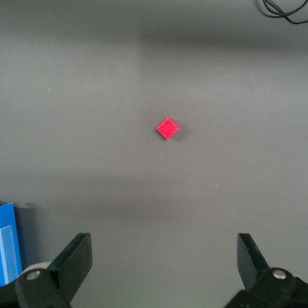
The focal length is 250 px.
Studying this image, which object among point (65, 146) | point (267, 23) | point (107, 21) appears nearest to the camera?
point (267, 23)

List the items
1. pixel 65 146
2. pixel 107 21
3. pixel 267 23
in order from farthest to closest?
pixel 65 146
pixel 107 21
pixel 267 23

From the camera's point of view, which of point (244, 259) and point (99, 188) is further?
point (99, 188)

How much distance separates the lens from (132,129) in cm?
59.0

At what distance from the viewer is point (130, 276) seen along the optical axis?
654 mm

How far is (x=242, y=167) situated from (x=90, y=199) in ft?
1.246

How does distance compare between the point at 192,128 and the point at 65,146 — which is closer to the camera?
the point at 192,128

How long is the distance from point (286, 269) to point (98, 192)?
0.511 metres

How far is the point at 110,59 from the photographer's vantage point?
0.571 metres

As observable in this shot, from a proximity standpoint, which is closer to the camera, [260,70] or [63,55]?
[260,70]

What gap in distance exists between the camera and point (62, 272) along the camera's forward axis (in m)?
0.120

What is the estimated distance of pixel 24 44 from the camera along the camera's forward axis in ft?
1.934

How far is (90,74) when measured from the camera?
22.90 inches

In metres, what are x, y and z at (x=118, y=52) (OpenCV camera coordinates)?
(-0.079, -0.229, 0.566)

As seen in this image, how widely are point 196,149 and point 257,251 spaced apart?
46.5 cm

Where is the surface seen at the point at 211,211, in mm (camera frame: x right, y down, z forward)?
(141, 141, 598)

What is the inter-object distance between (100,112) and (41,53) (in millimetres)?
187

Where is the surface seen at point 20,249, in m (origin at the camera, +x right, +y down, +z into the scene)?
(-0.349, 0.251, 0.679)

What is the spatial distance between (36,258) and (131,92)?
1.646ft

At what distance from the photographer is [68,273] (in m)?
0.125

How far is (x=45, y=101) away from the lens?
1.985 ft

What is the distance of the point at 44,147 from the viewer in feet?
2.049

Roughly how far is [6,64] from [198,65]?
1.452 feet
